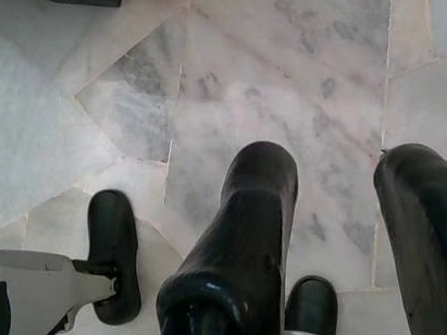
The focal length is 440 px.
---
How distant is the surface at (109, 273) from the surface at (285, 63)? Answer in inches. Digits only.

15.2

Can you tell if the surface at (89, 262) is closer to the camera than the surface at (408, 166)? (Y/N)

N

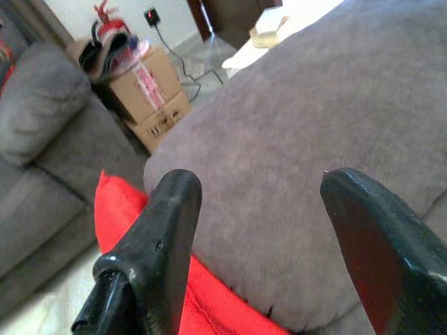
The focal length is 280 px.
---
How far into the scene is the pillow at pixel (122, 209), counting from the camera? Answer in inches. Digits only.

12.6

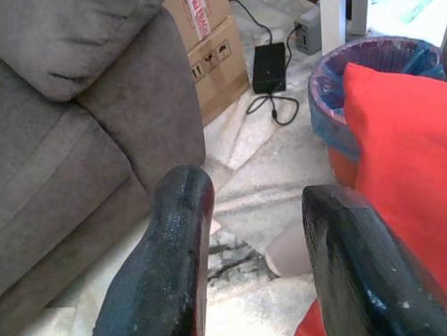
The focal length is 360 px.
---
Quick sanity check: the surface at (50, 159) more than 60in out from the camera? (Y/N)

N

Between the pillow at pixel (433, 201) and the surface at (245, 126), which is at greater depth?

surface at (245, 126)

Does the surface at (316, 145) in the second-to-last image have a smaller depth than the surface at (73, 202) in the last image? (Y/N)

Y

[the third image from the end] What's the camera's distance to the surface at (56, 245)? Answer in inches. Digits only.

27.7

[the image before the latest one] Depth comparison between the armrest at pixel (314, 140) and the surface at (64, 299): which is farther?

surface at (64, 299)

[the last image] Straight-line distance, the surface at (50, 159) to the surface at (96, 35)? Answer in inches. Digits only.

8.2

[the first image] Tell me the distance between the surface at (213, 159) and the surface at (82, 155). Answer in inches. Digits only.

8.1

